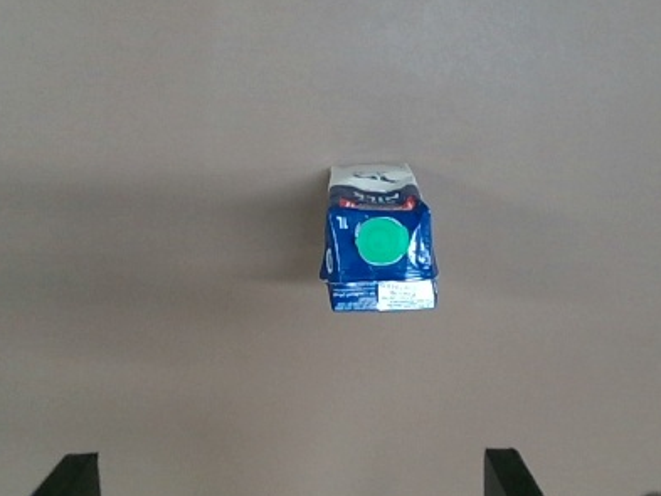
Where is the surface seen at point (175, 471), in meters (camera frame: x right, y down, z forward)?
(-0.163, 0.235, 0.692)

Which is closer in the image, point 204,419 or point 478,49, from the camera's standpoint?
point 478,49

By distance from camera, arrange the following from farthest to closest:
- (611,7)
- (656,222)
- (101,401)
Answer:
(101,401) > (656,222) > (611,7)

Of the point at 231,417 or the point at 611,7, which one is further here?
the point at 231,417

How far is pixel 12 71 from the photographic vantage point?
60.1 centimetres

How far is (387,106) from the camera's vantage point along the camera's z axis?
60.8cm

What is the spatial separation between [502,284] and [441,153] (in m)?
0.145

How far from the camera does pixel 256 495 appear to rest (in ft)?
2.291

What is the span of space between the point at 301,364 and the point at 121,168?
26.1cm

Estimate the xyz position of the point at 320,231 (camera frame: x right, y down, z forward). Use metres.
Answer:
(-0.010, -0.017, 0.635)

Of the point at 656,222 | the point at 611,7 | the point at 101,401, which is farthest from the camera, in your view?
the point at 101,401

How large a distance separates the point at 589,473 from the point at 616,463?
3.0cm

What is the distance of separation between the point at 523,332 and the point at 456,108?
235 mm

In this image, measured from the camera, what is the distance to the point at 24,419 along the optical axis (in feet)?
2.227

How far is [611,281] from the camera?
646 millimetres

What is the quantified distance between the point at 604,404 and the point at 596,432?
33 millimetres

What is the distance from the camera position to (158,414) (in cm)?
67.7

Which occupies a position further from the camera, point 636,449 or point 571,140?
point 636,449

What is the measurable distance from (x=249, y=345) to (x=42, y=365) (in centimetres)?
21.2

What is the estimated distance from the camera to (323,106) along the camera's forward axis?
0.609 metres

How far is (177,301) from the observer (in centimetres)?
65.0

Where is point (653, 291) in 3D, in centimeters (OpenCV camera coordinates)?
(32.4, 4.4, 64.8)

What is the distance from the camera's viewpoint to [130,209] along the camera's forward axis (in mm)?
630
